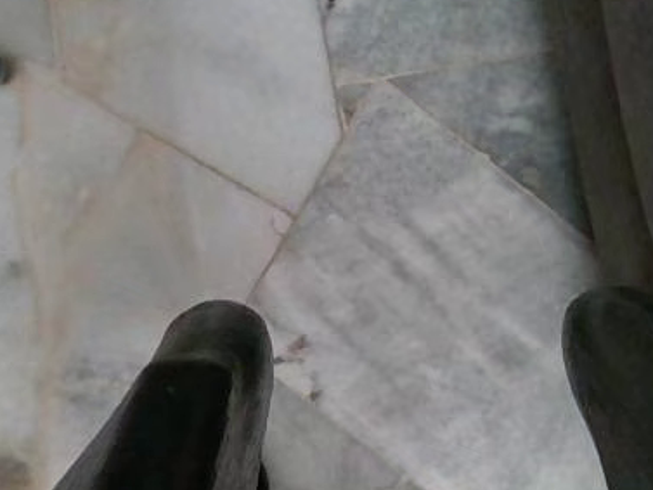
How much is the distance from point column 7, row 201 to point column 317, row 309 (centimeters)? 30.4 cm.
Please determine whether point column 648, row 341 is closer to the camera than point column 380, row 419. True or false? True.
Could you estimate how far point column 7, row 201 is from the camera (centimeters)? 64.5 cm.
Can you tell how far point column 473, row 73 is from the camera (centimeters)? 69.7 cm.
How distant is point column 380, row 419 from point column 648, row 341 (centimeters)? 58.4 cm.
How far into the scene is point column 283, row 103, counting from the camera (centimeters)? 67.8 cm.
